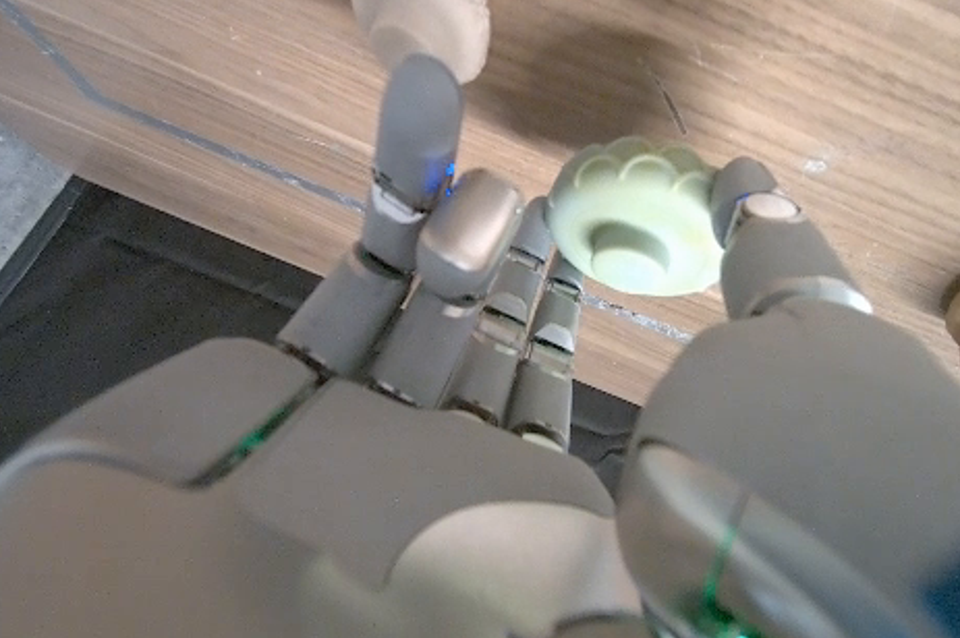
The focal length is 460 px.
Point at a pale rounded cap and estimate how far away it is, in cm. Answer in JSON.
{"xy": [419, 1], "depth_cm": 14.7}
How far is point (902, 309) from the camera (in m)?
0.230
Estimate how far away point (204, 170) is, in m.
0.394
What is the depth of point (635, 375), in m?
0.479
